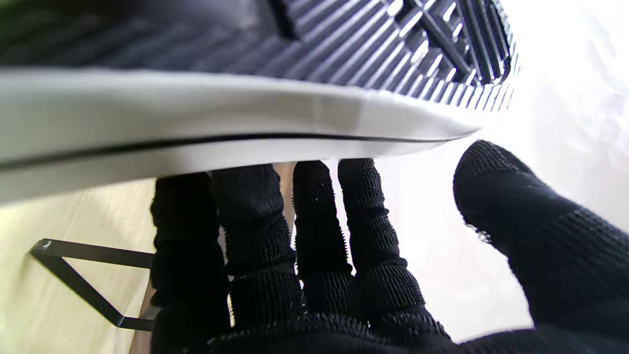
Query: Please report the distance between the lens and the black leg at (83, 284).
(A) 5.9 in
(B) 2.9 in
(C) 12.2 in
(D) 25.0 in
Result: (C)
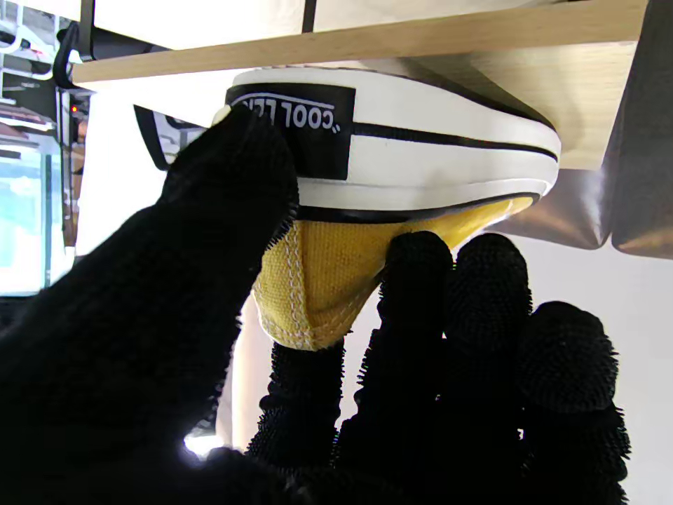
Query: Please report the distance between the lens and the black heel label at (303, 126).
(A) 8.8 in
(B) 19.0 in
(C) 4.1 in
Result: (C)
